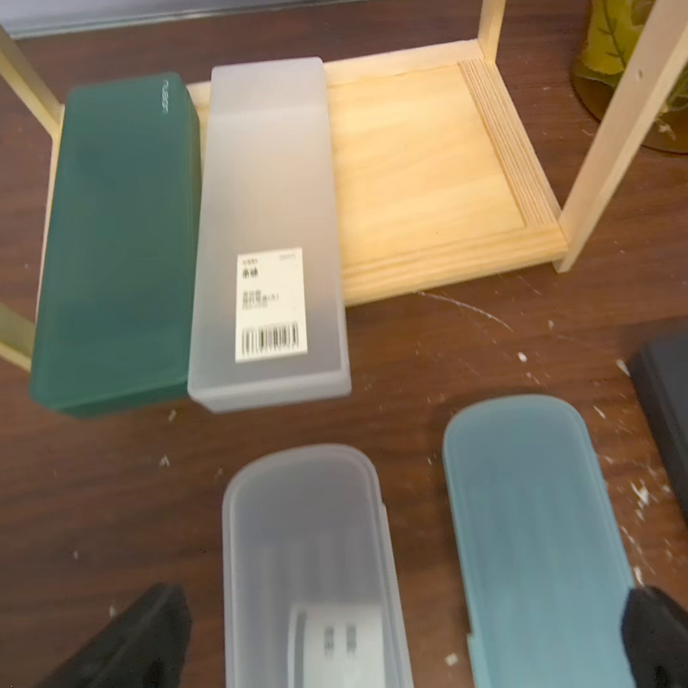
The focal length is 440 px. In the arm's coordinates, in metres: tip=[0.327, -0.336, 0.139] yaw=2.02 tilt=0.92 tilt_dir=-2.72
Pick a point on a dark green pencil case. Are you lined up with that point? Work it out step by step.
Dark green pencil case: at (115, 242)
Where the gripper would land if lowered vertically: (399, 575)
Gap right in the picture ~ -0.145 m
Gap up in the picture ~ 0.143 m
Picture right, in the arm's axes = (cos(yaw), sin(yaw)) = (cos(2.02), sin(2.02)) = (-0.434, 0.901)
Picture up, in the arm's axes = (-sin(yaw), cos(yaw)) = (-0.901, -0.434)
Move = gap right * picture right + gap up * picture up = -0.145 * (-0.434, 0.901) + 0.143 * (-0.901, -0.434) = (-0.066, -0.193) m
New position = tip + move = (0.327, -0.336) + (-0.066, -0.193) = (0.261, -0.529) m
Distance to move = sqrt((-0.066)**2 + (-0.193)**2) = 0.204 m
Lined up (within 0.02 m)? 0.204 >= 0.02, so no
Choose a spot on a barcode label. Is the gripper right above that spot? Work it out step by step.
Barcode label: at (271, 305)
Where the gripper would land if lowered vertically: (399, 575)
Gap right in the picture ~ -0.061 m
Gap up in the picture ~ 0.108 m
Picture right, in the arm's axes = (cos(yaw), sin(yaw)) = (cos(2.02), sin(2.02)) = (-0.434, 0.901)
Picture up, in the arm's axes = (-sin(yaw), cos(yaw)) = (-0.901, -0.434)
Move = gap right * picture right + gap up * picture up = -0.061 * (-0.434, 0.901) + 0.108 * (-0.901, -0.434) = (-0.071, -0.102) m
New position = tip + move = (0.327, -0.336) + (-0.071, -0.102) = (0.256, -0.438) m
Distance to move = sqrt((-0.071)**2 + (-0.102)**2) = 0.124 m
Lined up (within 0.02 m)? 0.124 >= 0.02, so no
